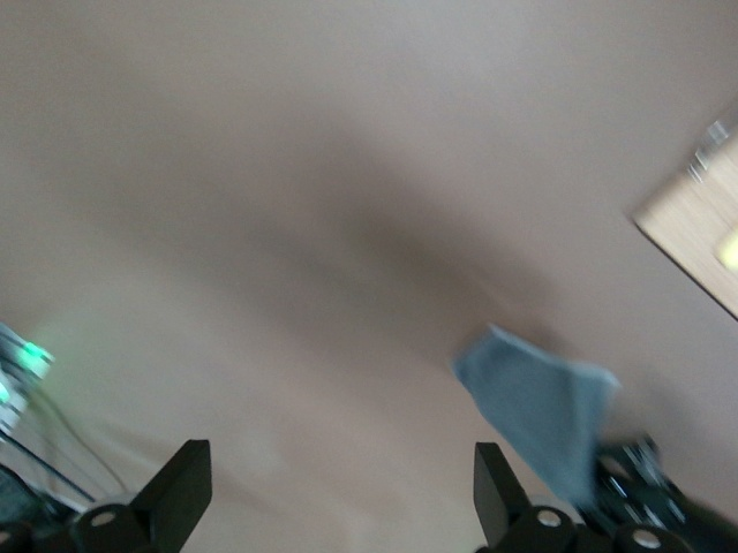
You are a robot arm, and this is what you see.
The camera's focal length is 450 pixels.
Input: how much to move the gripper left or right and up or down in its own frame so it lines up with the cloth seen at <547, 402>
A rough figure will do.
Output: The gripper should go 20 centimeters to the right and 10 centimeters down.
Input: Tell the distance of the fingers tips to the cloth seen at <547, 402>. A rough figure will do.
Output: Looks like 40 centimeters.
